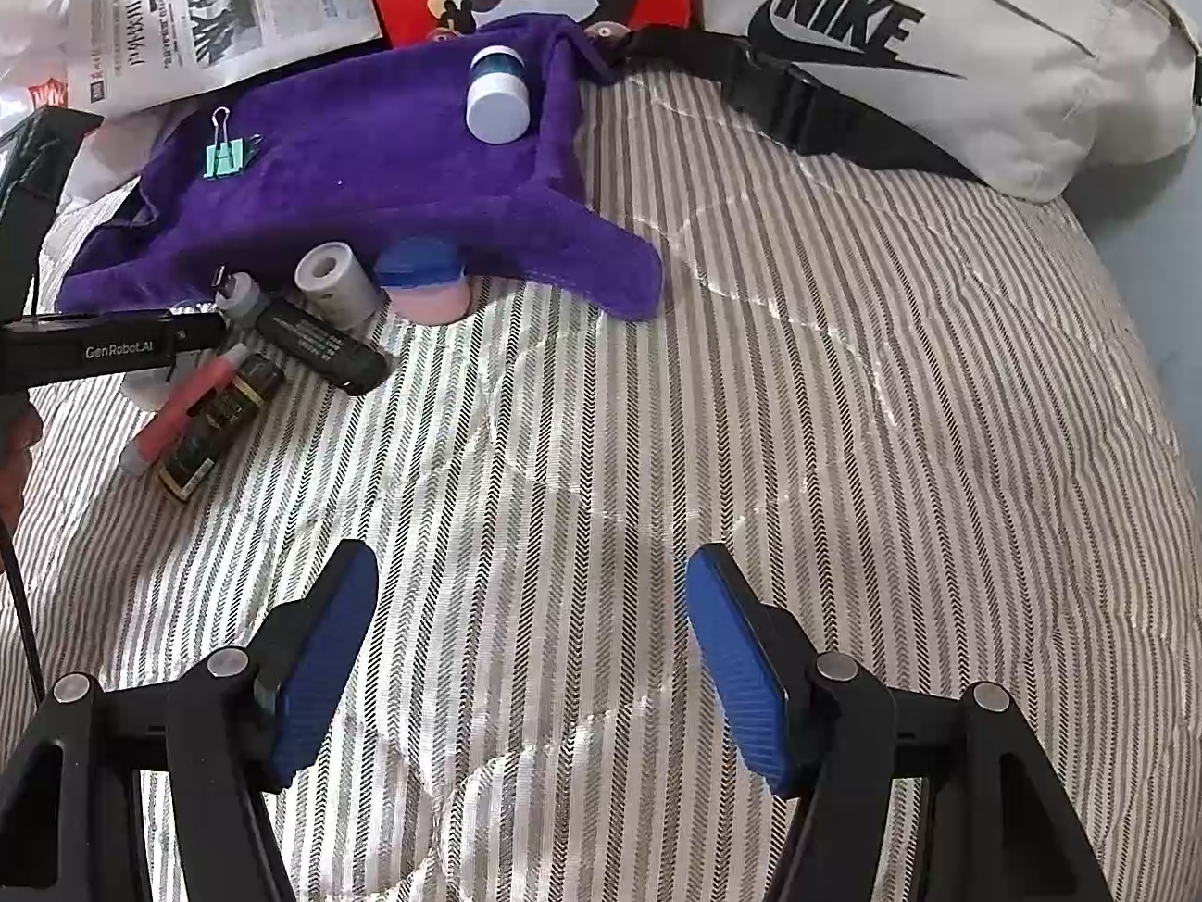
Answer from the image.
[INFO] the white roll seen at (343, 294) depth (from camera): 23.6 cm.
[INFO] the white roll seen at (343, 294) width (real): 2.7 cm.
